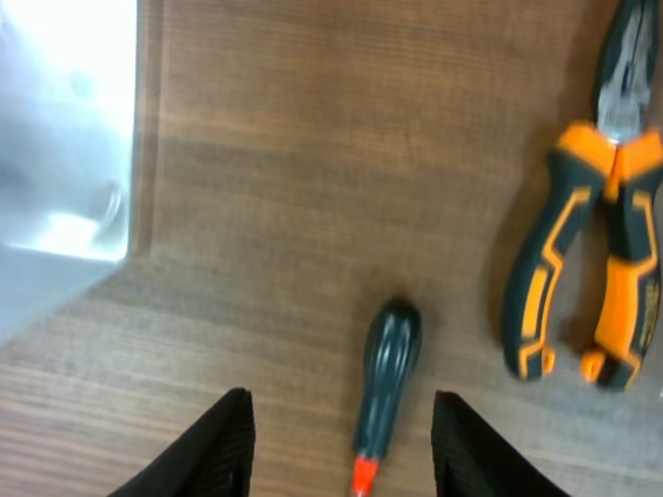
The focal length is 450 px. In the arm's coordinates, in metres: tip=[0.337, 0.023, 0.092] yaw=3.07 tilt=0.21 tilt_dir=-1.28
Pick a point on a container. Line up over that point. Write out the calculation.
Container: at (21, 68)
Going straight down, the gripper lands at: (363, 270)
Error right in the picture ≈ -0.151 m
Error up in the picture ≈ 0.086 m
Picture right, in the arm's axes = (cos(yaw), sin(yaw)) = (cos(3.07), sin(3.07)) = (-0.997, 0.072)
Picture up, in the arm's axes = (-sin(yaw), cos(yaw)) = (-0.072, -0.997)
Move = error right × picture right + error up × picture up = -0.151 × (-0.997, 0.072) + 0.086 × (-0.072, -0.997) = (0.144, -0.097) m
New position = tip + move = (0.337, 0.023) + (0.144, -0.097) = (0.481, -0.074) m
Distance to move = √(0.144² + (-0.097)²) = 0.174 m
Lined up to begin with (within 0.02 m)? 0.174 ≥ 0.02, so no
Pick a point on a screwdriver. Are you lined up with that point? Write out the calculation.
Screwdriver: at (395, 330)
Going straight down, the gripper lands at: (363, 270)
Error right in the picture ≈ 0.013 m
Error up in the picture ≈ -0.020 m
Picture right, in the arm's axes = (cos(yaw), sin(yaw)) = (cos(3.07), sin(3.07)) = (-0.997, 0.072)
Picture up, in the arm's axes = (-sin(yaw), cos(yaw)) = (-0.072, -0.997)
Move = error right × picture right + error up × picture up = 0.013 × (-0.997, 0.072) + (-0.020) × (-0.072, -0.997) = (-0.012, 0.021) m
New position = tip + move = (0.337, 0.023) + (-0.012, 0.021) = (0.325, 0.044) m
Distance to move = √((-0.012)² + 0.021²) = 0.024 m
Lined up (within 0.02 m)? 0.024 ≥ 0.02, so no
